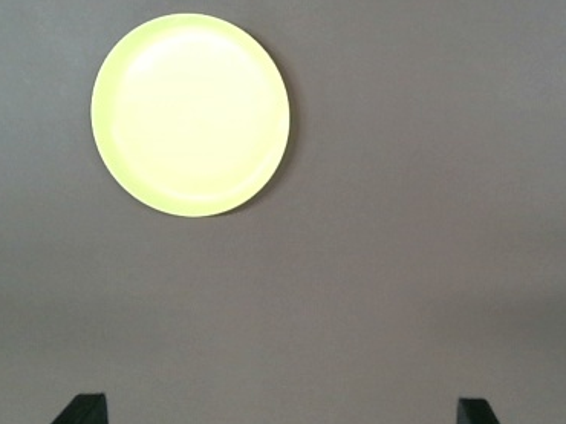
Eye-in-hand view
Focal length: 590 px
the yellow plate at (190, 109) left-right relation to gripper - left
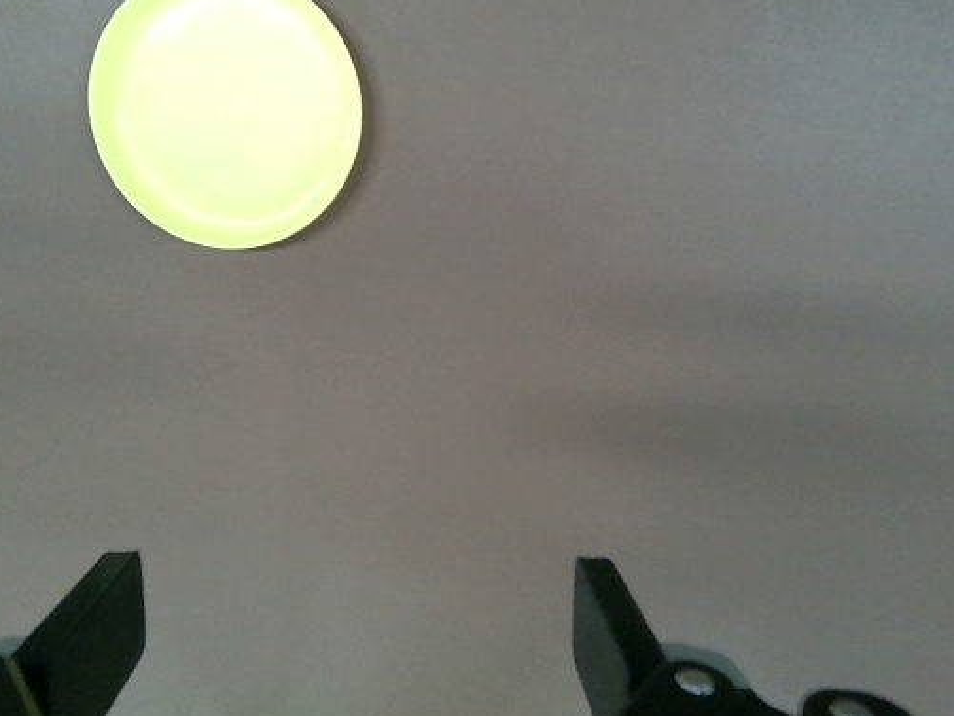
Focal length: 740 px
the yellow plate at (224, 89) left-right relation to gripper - left
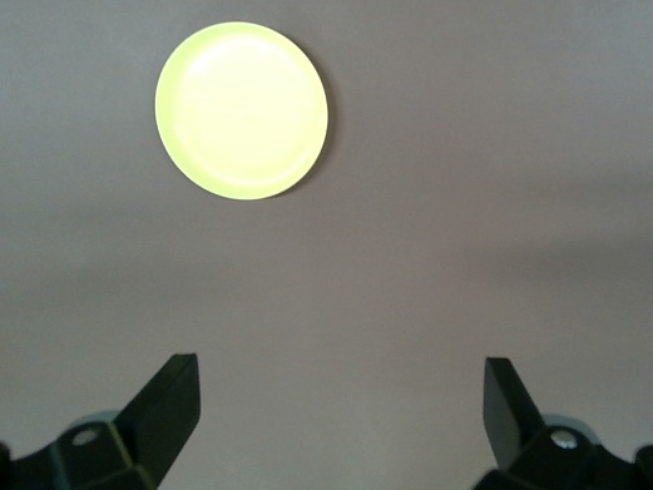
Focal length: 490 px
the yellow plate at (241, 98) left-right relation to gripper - left
